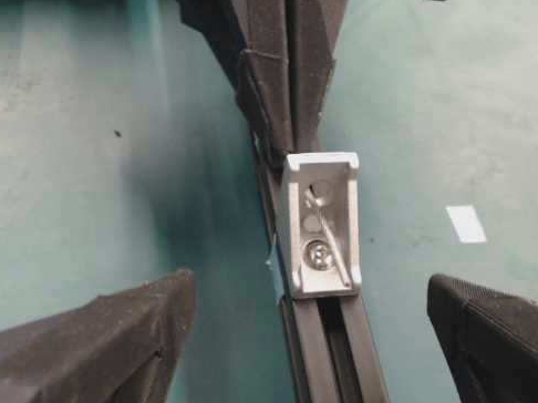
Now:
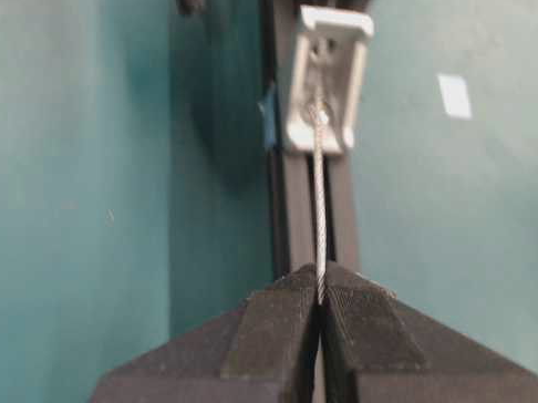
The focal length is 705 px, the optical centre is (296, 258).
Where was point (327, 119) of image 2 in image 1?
[330, 259]
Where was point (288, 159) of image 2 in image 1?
[299, 308]
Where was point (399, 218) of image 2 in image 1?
[429, 354]
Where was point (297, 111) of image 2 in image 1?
[298, 256]
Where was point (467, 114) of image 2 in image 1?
[482, 239]
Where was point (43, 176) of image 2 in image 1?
hidden
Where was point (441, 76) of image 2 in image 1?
[449, 208]
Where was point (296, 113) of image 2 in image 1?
[298, 259]
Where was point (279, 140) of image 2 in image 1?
[287, 289]
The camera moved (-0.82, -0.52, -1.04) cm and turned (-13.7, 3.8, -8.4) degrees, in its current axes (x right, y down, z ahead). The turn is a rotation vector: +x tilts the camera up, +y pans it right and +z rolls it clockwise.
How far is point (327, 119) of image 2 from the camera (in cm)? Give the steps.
Same point in image 1: (330, 259)
Lens distortion: small
With the camera's turn undone = (330, 259) rotated by (13.7, -3.8, 8.4) degrees = (296, 90)
Shift in x = 296 - 327 = -31 px
Pixels from centre = 296 - 296 = 0 px
Depth = (focal length * move right - pixels from centre * move ahead) / shift = (705 * (-0.82) - 0 * (-1.04)) / (-31) = (-578.1 - 0) / (-31) = -578.1 / (-31) = 18.6 cm
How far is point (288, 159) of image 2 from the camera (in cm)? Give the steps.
Same point in image 1: (299, 308)
Lens distortion: small
With the camera's turn undone = (299, 308) rotated by (13.7, -3.8, 8.4) degrees = (257, 135)
Shift in x = 257 - 288 = -31 px
Pixels from centre = 257 - 296 = -39 px
Depth = (focal length * move right - pixels from centre * move ahead) / shift = (705 * (-0.82) - (-39) * (-1.04)) / (-31) = (-578.1 - 40.56) / (-31) = -618.66 / (-31) = 20.0 cm
